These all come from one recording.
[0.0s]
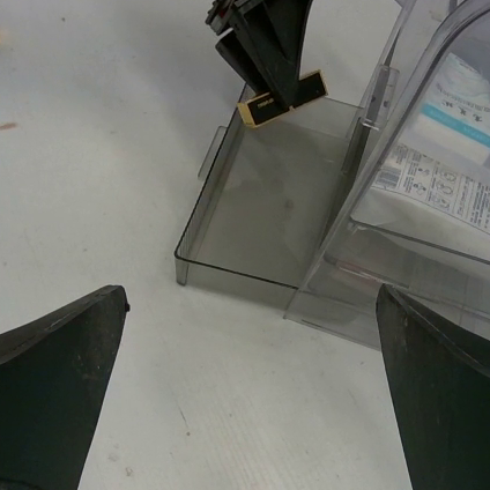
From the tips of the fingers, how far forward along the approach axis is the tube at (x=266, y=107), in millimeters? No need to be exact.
264 mm.
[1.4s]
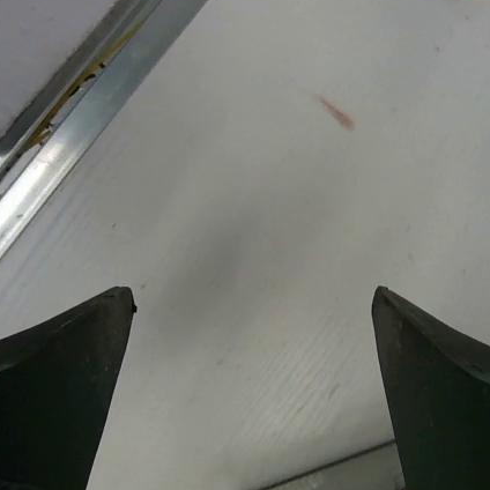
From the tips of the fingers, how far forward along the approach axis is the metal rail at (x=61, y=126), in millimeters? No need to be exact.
129 mm.
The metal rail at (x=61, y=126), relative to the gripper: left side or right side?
Left.
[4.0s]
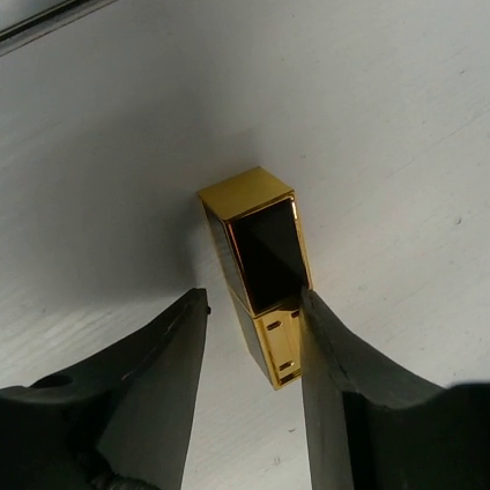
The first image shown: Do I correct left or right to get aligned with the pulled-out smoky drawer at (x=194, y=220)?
Left.
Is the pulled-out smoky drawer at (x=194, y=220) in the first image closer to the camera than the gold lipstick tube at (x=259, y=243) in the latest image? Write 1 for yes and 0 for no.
0
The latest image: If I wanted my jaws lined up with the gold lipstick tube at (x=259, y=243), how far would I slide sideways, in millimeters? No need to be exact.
Right by 3 mm.
